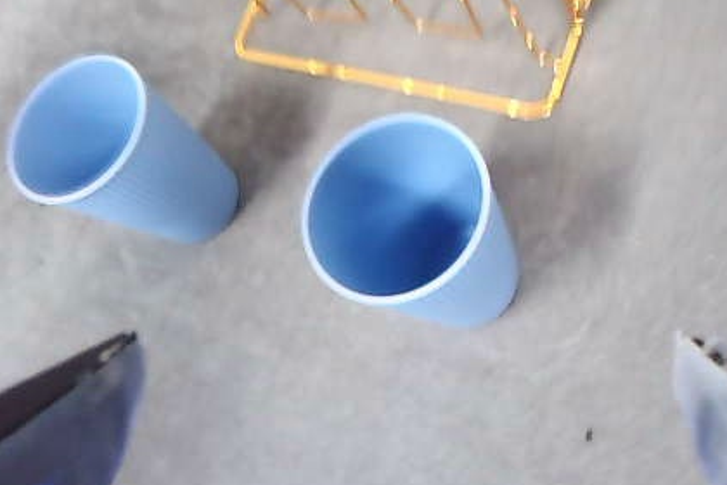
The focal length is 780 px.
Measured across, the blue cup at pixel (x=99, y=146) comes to 7cm.
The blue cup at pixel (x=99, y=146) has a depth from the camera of 45cm.
